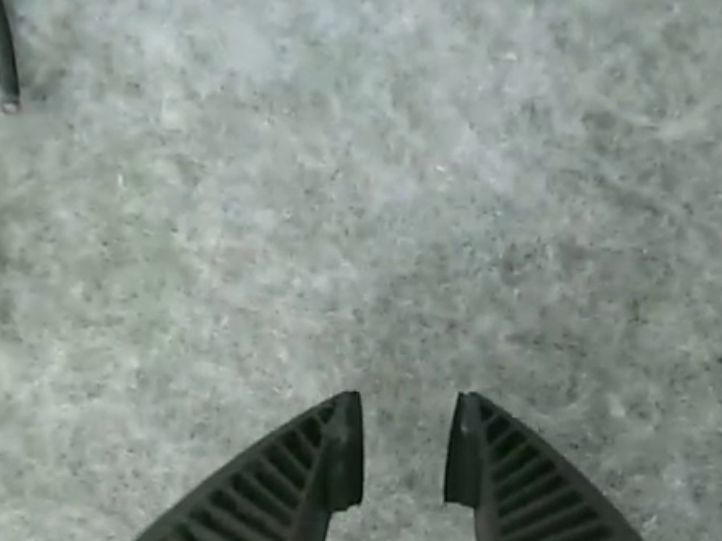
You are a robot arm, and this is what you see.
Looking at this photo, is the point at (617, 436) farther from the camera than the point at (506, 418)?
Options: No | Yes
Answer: Yes
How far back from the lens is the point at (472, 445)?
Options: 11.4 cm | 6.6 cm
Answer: 11.4 cm
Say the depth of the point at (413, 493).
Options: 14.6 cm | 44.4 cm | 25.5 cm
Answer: 14.6 cm
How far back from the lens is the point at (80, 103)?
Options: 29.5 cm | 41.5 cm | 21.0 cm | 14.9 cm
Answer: 14.9 cm
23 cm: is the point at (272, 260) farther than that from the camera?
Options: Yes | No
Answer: No
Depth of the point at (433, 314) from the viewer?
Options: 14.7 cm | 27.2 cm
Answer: 14.7 cm
